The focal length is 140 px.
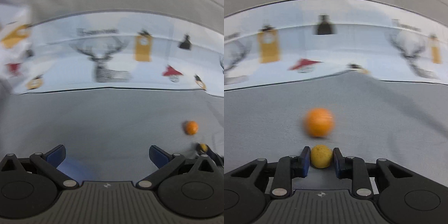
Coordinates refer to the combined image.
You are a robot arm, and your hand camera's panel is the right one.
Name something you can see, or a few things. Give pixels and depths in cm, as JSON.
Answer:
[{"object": "orange", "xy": [319, 122], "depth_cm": 17.1}, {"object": "small yellow fruit", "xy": [321, 156], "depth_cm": 12.4}]

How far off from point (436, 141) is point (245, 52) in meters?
0.509

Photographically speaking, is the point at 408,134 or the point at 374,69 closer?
the point at 408,134

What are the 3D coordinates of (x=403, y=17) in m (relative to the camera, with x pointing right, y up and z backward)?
(0.241, 0.323, -0.377)

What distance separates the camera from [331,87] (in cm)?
27.0

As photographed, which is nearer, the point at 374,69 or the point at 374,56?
the point at 374,69

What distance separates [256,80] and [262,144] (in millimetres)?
197

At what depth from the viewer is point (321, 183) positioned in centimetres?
13.4

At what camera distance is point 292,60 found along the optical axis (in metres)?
0.362

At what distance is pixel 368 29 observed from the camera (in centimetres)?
37.9

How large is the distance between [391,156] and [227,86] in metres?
0.371

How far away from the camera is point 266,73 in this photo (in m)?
0.319

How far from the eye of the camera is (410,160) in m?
0.159

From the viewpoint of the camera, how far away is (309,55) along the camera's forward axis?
0.378 metres

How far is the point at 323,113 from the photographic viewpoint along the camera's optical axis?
176 millimetres

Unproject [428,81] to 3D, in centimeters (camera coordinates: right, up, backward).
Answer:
(28.6, 9.5, -36.8)

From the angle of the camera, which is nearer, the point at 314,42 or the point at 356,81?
the point at 356,81

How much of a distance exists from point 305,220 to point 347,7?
460mm
